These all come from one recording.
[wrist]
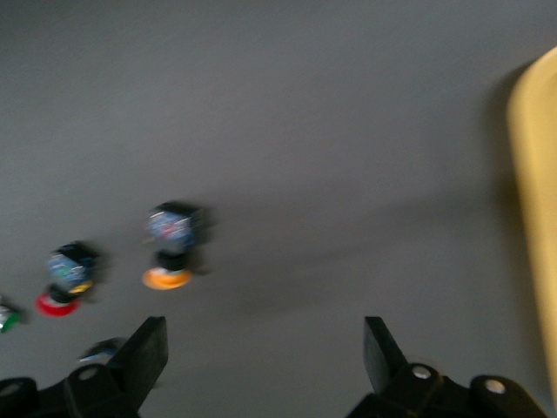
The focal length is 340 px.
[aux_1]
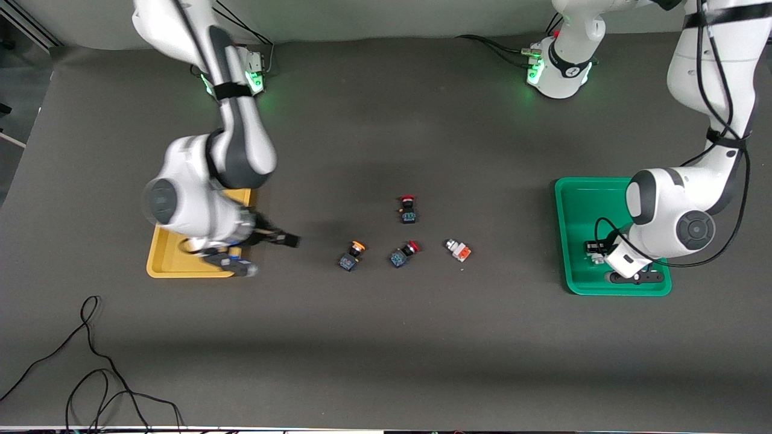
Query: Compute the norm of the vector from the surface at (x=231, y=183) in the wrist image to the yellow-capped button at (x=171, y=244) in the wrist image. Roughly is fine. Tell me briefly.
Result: Straight line: 8 centimetres.
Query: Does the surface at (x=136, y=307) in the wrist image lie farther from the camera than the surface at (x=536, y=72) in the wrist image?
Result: Yep
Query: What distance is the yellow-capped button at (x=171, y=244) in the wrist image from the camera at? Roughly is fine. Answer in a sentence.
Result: I'd estimate 32 centimetres.
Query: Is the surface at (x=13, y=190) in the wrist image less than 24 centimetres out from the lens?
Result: Nope
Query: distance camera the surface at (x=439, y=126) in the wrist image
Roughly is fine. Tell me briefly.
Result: Approximately 27 centimetres.
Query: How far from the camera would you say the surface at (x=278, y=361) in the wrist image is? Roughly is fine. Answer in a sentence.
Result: It's 38 centimetres away.
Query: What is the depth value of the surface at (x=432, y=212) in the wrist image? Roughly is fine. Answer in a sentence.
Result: I'd estimate 29 centimetres.
